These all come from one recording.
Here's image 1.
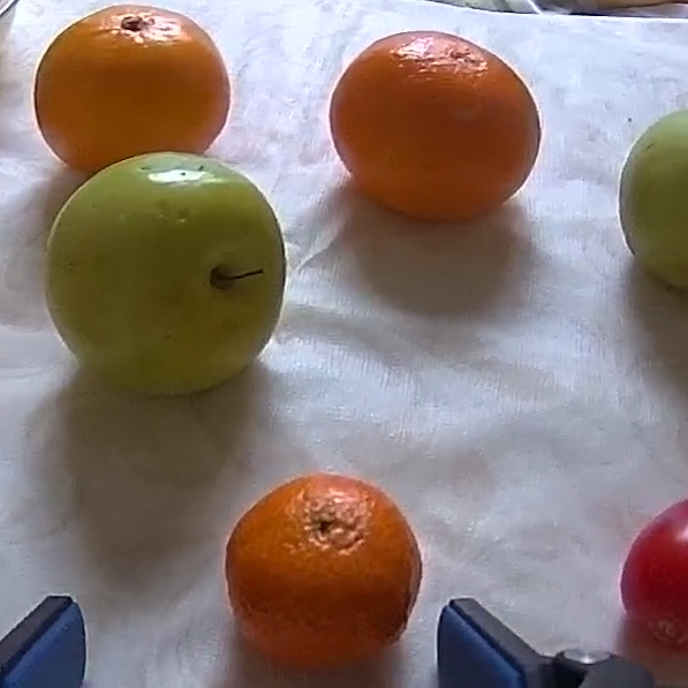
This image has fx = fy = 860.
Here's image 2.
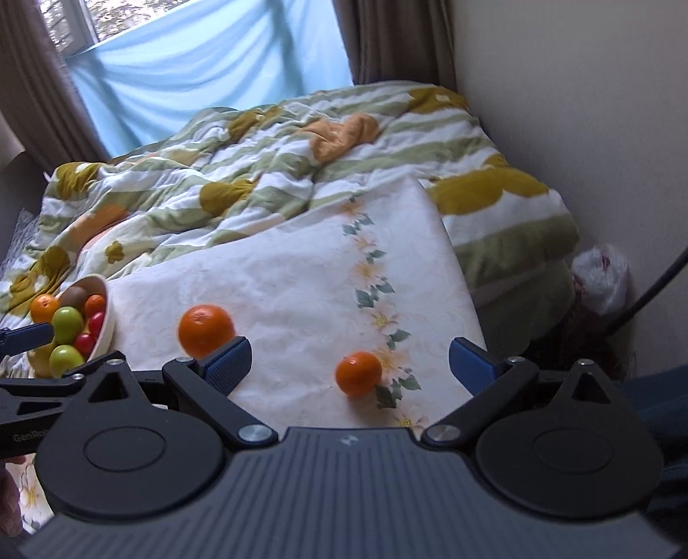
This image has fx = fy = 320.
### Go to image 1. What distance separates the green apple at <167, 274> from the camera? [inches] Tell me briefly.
About 6.6 inches from the camera.

